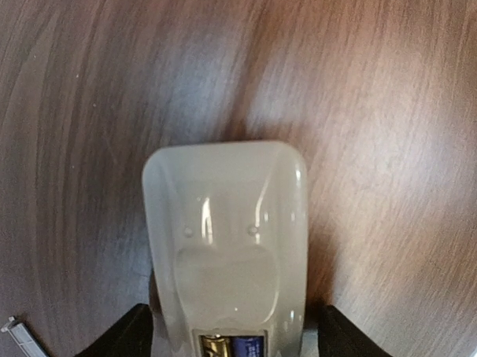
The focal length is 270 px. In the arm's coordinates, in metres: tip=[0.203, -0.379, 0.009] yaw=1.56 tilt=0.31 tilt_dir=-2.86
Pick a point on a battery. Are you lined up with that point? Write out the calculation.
Battery: at (249, 351)
Spot straight below the gripper: (234, 320)
Error right in the picture: about 0.007 m
Error up in the picture: about 0.001 m
Picture right, in the arm's axes = (cos(yaw), sin(yaw)) = (cos(1.56), sin(1.56)) = (0.011, 1.000)
Picture up, in the arm's axes = (-sin(yaw), cos(yaw)) = (-1.000, 0.011)
Move = error right * picture right + error up * picture up = 0.007 * (0.011, 1.000) + 0.001 * (-1.000, 0.011) = (-0.001, 0.007) m
New position = tip + move = (0.203, -0.379) + (-0.001, 0.007) = (0.202, -0.372) m
Distance to move = sqrt((-0.001)^2 + 0.007^2) = 0.007 m
Lined up (within 0.02 m)? 0.007 < 0.02, so yes
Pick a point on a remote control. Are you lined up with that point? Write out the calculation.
Remote control: at (226, 238)
Spot straight below the gripper: (234, 320)
Error right in the picture: about 0.000 m
Error up in the picture: about 0.041 m
Picture right, in the arm's axes = (cos(yaw), sin(yaw)) = (cos(1.56), sin(1.56)) = (0.011, 1.000)
Picture up, in the arm's axes = (-sin(yaw), cos(yaw)) = (-1.000, 0.011)
Move = error right * picture right + error up * picture up = 0.000 * (0.011, 1.000) + 0.041 * (-1.000, 0.011) = (-0.041, 0.000) m
New position = tip + move = (0.203, -0.379) + (-0.041, 0.000) = (0.162, -0.379) m
Distance to move = sqrt((-0.041)^2 + 0.000^2) = 0.041 m
Lined up (within 0.02 m)? 0.041 >= 0.02, so no
